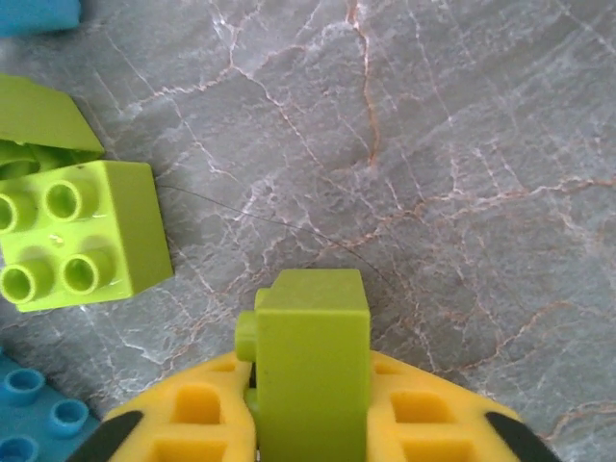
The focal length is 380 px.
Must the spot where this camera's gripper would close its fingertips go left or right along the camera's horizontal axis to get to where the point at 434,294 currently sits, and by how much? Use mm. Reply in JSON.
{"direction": "right", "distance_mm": 30}

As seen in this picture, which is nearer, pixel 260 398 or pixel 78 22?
pixel 260 398

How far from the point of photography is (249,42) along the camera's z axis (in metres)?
0.094

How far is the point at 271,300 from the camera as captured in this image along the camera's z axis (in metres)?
0.069

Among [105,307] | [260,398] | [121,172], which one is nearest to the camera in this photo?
[260,398]

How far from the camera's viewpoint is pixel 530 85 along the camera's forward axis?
0.085 meters

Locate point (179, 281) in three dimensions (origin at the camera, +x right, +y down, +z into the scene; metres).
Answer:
(-0.036, 0.015, 0.103)

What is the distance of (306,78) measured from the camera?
0.093 meters

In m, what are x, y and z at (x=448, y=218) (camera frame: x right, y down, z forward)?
(0.033, -0.002, 0.090)

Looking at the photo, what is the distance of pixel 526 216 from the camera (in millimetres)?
88

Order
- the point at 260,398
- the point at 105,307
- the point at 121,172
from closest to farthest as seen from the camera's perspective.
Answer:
the point at 260,398
the point at 121,172
the point at 105,307

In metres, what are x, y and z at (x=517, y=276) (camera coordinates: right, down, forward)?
(0.049, 0.012, 0.089)

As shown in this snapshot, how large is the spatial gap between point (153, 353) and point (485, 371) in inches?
3.52

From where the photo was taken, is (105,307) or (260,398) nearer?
(260,398)

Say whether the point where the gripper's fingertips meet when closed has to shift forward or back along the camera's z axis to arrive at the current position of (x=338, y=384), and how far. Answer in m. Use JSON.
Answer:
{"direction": "back", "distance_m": 0.029}

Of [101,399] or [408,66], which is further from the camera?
[101,399]

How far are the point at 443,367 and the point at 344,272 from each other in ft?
0.116

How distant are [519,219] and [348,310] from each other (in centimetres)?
5.1

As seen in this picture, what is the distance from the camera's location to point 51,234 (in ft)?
0.281

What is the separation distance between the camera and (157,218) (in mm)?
99

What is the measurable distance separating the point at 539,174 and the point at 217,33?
0.086 m

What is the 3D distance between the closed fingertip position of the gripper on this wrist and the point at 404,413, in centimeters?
2.9

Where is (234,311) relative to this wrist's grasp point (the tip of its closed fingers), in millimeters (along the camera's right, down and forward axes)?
(-21, -13, 8)

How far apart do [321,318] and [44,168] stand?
76 millimetres

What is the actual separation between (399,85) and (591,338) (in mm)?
75

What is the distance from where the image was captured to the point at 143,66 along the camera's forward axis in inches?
3.91

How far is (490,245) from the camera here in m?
0.089
